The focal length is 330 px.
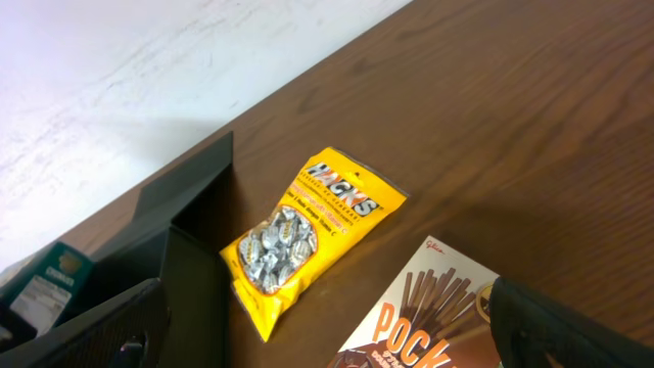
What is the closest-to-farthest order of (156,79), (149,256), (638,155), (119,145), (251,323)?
1. (638,155)
2. (251,323)
3. (149,256)
4. (156,79)
5. (119,145)

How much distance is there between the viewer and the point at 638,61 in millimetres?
257

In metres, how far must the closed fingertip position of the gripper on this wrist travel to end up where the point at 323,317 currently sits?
0.185

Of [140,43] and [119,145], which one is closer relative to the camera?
[140,43]

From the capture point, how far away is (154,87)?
20.24 inches

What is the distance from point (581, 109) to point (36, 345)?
13.14 inches

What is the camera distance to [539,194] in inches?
9.31

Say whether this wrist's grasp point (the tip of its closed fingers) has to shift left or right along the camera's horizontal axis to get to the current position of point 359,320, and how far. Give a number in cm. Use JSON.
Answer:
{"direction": "right", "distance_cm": 2.7}

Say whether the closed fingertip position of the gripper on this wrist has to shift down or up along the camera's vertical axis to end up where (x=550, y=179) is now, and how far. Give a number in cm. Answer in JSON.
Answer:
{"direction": "up", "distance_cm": 3.7}

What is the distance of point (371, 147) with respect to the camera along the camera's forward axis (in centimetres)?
35.1

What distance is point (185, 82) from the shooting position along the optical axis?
51.7 cm

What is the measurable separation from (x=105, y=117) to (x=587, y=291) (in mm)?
631

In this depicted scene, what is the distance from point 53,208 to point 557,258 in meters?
0.773

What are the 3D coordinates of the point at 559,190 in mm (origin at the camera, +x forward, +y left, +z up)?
(231, -165, -6)

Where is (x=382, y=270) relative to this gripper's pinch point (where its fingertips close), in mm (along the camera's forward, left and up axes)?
(168, -47, -35)

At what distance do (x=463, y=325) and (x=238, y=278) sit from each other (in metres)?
0.201

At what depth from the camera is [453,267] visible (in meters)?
0.214

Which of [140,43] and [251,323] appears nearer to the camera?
[251,323]

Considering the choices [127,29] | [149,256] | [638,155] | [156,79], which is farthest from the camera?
[156,79]

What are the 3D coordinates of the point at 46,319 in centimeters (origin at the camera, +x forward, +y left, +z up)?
(26.7, 22.5, -11.1)

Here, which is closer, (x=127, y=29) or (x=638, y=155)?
(x=638, y=155)

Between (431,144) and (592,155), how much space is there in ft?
0.395

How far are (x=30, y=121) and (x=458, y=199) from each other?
24.86 inches

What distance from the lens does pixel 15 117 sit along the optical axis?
50.9 cm

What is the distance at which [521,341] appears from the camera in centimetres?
7.9

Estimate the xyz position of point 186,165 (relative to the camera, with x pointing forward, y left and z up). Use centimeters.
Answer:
(54.3, 22.6, 2.8)

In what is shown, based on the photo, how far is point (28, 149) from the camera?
1.783 feet
